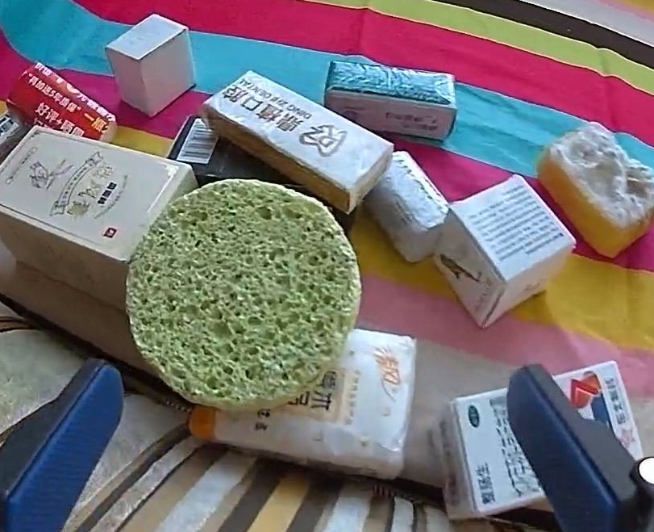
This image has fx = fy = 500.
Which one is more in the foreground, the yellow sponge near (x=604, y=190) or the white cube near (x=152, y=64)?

the yellow sponge

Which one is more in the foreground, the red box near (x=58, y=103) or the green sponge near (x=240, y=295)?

the green sponge

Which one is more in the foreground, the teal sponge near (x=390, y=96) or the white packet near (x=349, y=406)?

the white packet

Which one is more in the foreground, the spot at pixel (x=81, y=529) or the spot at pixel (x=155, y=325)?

the spot at pixel (x=81, y=529)

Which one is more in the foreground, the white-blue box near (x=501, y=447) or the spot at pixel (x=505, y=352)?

the white-blue box near (x=501, y=447)

